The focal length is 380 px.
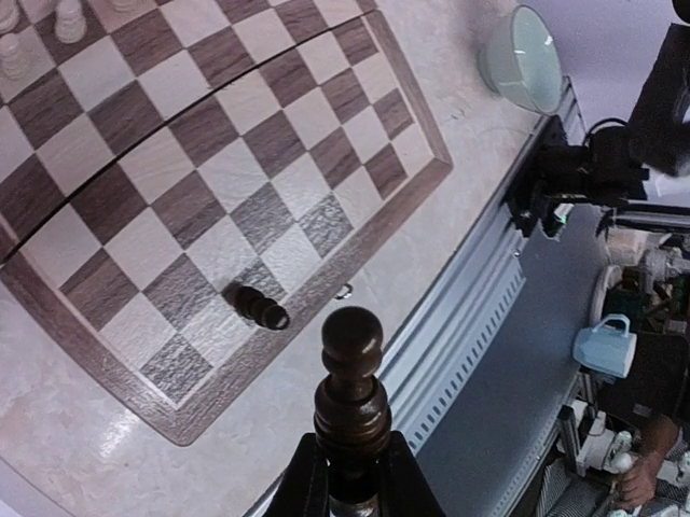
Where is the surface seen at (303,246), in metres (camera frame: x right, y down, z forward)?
(-0.025, -0.008, 0.226)

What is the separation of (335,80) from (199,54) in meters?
0.088

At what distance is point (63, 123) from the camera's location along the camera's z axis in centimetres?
13.6

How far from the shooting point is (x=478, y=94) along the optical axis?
0.354 metres

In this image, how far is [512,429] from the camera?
0.496 m

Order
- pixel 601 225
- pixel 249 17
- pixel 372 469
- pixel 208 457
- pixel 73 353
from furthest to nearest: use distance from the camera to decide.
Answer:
pixel 601 225, pixel 208 457, pixel 249 17, pixel 73 353, pixel 372 469

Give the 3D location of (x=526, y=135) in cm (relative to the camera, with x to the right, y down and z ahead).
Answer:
(22.5, -15.5, 42.3)

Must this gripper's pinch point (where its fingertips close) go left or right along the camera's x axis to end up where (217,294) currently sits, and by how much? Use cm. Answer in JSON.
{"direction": "left", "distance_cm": 7.1}

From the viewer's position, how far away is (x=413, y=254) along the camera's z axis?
0.319 m

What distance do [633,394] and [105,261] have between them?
1.965m

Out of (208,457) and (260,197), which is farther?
(208,457)

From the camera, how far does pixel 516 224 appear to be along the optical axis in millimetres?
418

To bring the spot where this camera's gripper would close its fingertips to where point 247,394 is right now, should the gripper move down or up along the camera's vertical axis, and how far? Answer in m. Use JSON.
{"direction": "down", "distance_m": 0.041}

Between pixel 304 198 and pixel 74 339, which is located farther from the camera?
pixel 304 198

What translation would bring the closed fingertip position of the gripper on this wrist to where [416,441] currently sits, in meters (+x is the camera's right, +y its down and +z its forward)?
(0.070, 0.134, 0.259)

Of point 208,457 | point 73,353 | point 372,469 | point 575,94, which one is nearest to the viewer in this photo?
point 372,469

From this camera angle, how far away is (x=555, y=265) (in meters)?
0.503

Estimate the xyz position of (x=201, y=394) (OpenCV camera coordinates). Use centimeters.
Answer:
(-8.2, 7.7, 19.6)

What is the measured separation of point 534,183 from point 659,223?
37.4cm

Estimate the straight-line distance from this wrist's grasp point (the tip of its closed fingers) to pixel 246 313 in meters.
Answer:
0.118

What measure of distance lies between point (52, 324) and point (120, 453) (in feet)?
0.334

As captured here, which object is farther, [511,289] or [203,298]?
[511,289]

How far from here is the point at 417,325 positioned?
0.333 meters

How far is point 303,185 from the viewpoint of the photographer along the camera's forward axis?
8.69 inches

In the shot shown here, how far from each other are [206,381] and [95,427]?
0.081 metres

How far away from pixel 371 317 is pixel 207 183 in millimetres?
150

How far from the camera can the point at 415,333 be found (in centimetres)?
33.3
